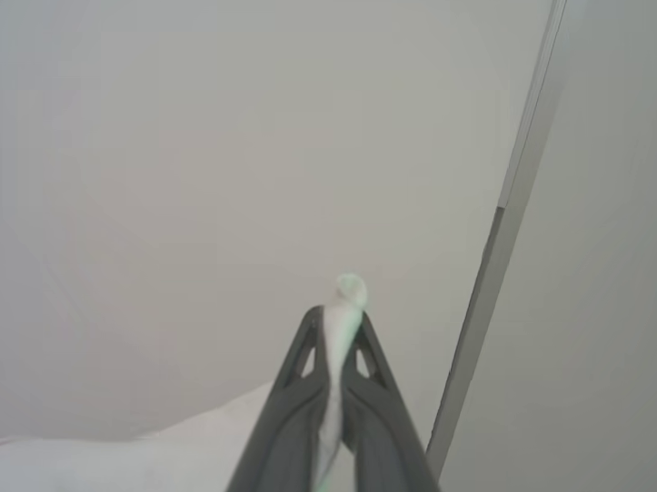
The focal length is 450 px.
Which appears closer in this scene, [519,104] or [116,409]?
[519,104]

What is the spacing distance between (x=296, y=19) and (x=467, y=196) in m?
0.181

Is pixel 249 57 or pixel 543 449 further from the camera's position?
pixel 543 449

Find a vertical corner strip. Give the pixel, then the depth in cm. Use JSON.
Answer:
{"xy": [524, 169], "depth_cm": 35.7}

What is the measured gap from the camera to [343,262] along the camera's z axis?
35.7cm

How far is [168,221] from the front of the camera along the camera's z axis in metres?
0.365

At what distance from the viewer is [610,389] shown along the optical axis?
388mm

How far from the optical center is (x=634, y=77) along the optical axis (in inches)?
13.39

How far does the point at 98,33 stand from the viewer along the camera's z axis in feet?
1.135

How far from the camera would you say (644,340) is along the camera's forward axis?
379mm

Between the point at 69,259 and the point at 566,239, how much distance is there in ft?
1.361

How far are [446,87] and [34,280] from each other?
373 mm

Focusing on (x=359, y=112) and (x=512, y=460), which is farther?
(x=512, y=460)

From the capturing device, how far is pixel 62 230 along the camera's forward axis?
0.375m

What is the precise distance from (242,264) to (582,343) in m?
0.302

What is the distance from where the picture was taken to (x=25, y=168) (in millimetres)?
369

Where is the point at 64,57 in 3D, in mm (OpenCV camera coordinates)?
(-202, -144, 351)

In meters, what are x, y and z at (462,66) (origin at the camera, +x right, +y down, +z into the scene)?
(0.097, -0.129, 0.330)
